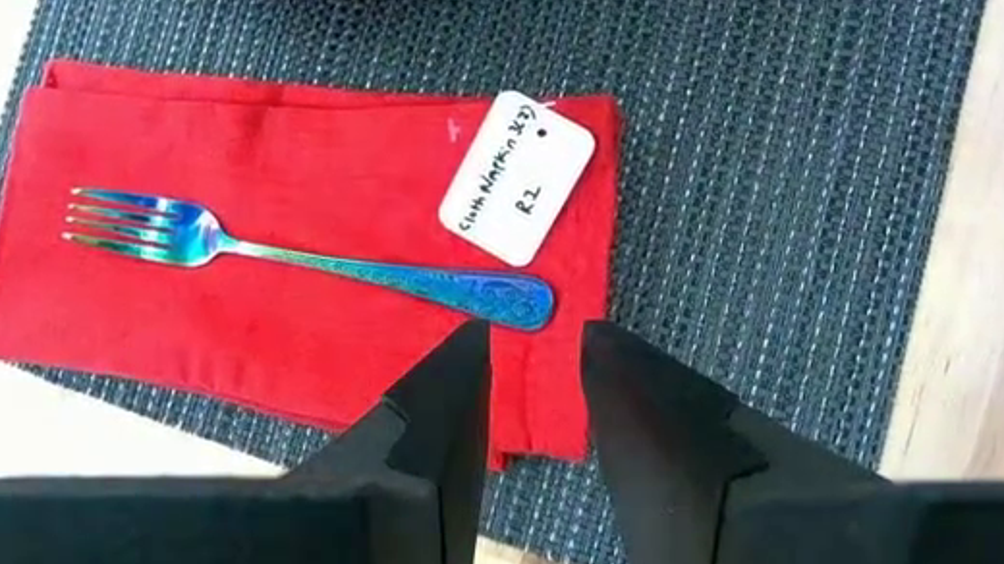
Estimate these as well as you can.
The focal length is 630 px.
| breadth of the white tag @ (x=533, y=147) | 1.4 in |
